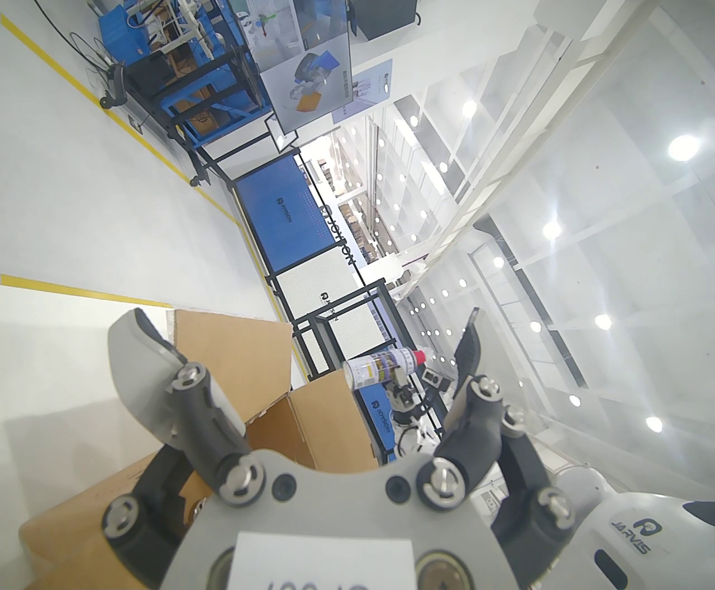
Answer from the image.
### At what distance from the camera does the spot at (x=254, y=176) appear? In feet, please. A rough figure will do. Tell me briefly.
Around 12 feet.

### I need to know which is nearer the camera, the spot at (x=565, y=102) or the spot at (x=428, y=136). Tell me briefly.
The spot at (x=565, y=102) is closer to the camera.

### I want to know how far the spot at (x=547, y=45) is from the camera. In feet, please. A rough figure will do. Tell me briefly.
11 feet, roughly.

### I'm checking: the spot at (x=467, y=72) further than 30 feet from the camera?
No.

